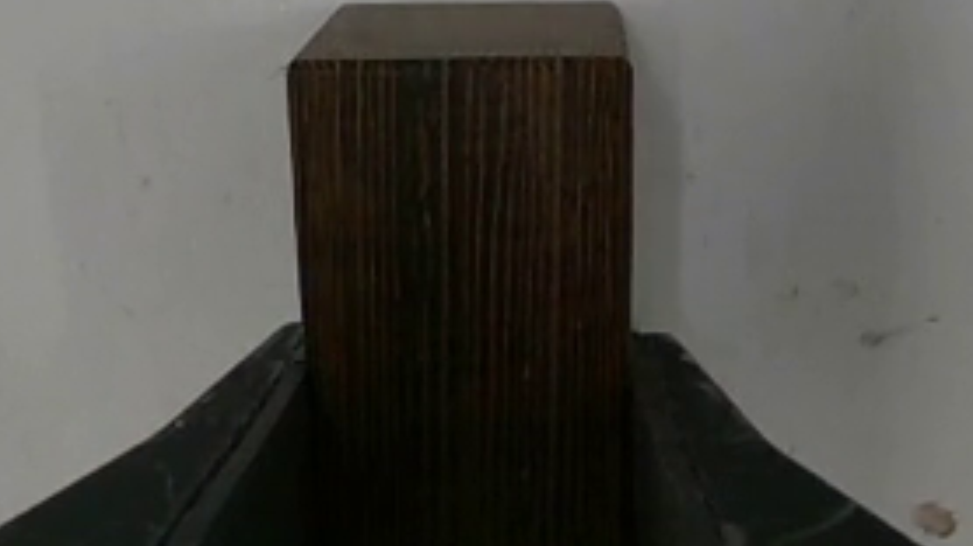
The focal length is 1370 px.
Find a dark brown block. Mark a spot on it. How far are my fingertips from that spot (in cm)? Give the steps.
Where the fingertips would meet: pixel (474, 361), depth ~ 14.9 cm
Dark brown block: pixel (460, 131), depth ~ 12.1 cm
Forward = object depth - fingertip depth = 12.1 - 14.9 = -2.8 cm
Right of the fingertips ~ 0.0 cm
Down from the fingertips ~ -2.3 cm
Distance = sqrt(forward**2 + right**2 + down**2) = sqrt((-2.8)**2 + 0.0**2 + (-2.3)**2) = 3.6 cm
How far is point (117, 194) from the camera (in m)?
0.151
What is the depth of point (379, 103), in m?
0.120
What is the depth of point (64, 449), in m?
0.162
